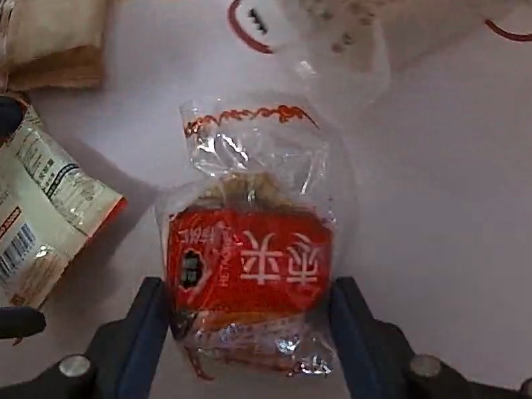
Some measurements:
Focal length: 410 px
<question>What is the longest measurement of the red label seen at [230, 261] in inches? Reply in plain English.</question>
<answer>It's 1.9 inches long.</answer>
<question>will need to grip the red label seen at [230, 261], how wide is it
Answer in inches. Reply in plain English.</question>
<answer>Just about 1.1 inches.</answer>
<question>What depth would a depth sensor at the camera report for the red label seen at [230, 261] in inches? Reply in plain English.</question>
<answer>4.3 inches, roughly.</answer>
